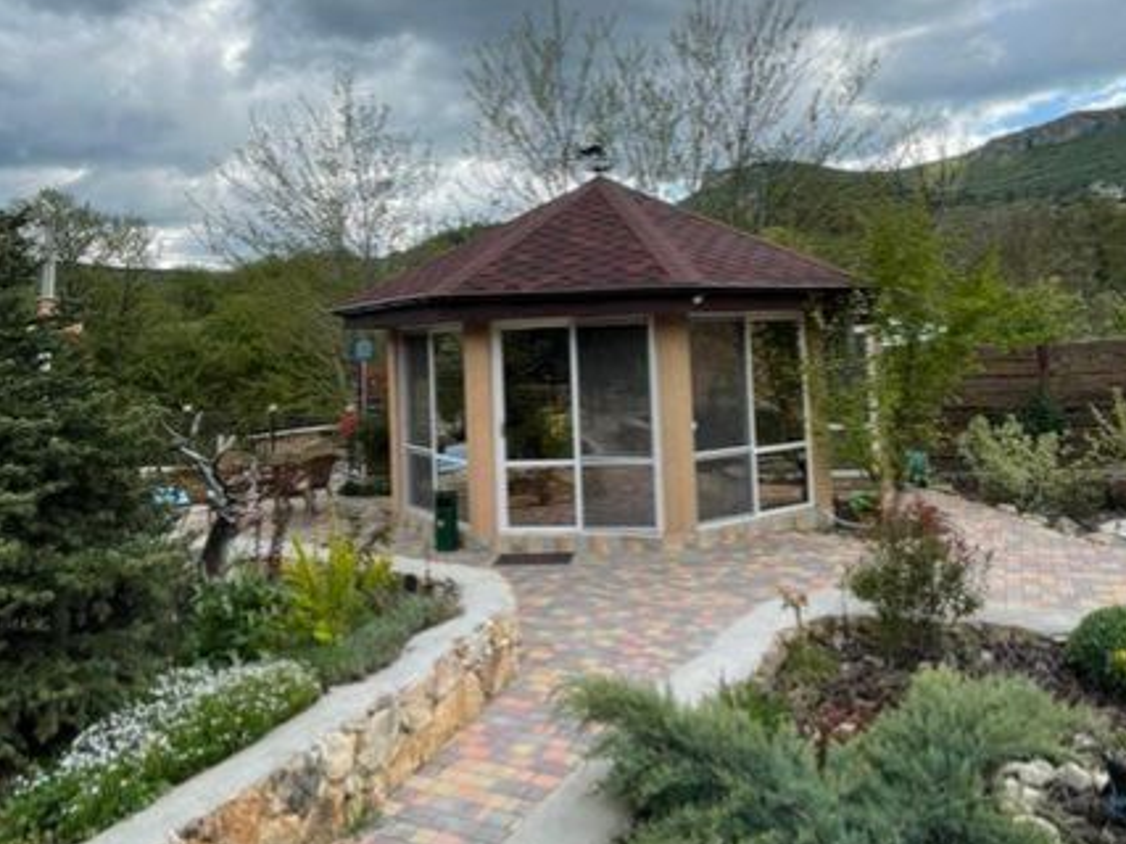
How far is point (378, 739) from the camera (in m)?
4.285
